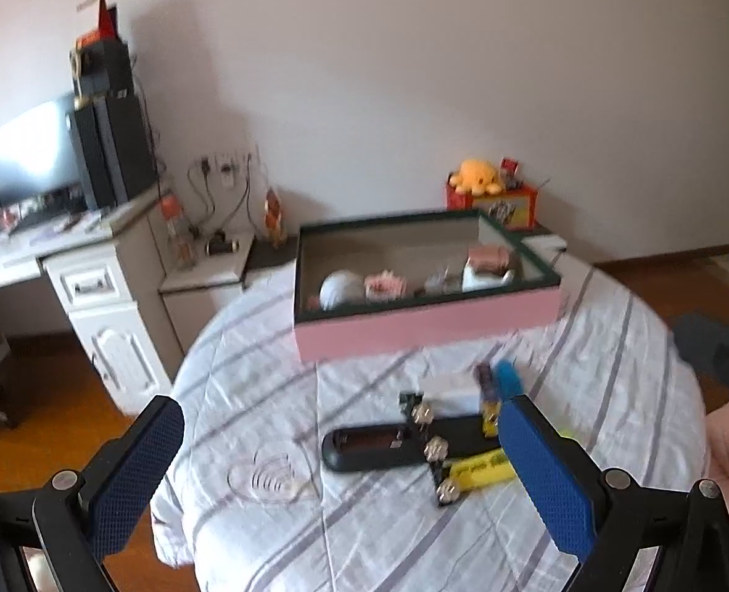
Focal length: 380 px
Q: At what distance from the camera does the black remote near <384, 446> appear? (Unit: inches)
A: It's about 10.3 inches away.
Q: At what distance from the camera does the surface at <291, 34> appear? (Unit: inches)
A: It's about 44.0 inches away.
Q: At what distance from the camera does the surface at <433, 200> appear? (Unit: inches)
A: It's about 59.5 inches away.
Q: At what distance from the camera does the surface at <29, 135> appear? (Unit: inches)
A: It's about 37.2 inches away.
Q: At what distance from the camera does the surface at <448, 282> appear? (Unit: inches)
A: It's about 17.1 inches away.
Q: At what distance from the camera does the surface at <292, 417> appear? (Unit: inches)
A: It's about 11.8 inches away.
